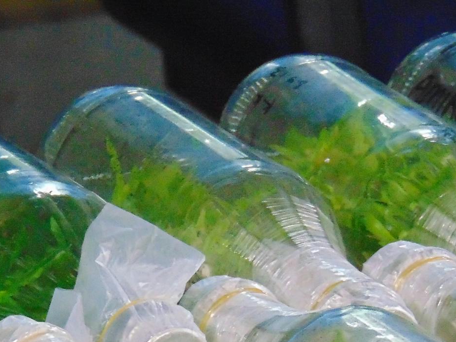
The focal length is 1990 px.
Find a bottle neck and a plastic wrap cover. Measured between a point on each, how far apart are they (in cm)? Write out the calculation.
Bottle neck: pixel (326, 282), depth ≈ 94.3 cm
Plastic wrap cover: pixel (135, 289), depth ≈ 93.4 cm
Offset in the image plane ≈ 9.1 cm
Depth offset = 94.3 - 93.4 = 0.9 cm
Straight-line distance = √(offset in the image plane² + depth offset²) = √(9.1² + 0.9²) = 9.1 cm
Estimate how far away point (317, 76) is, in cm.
112.7
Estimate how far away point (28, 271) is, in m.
0.964
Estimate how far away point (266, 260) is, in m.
0.975
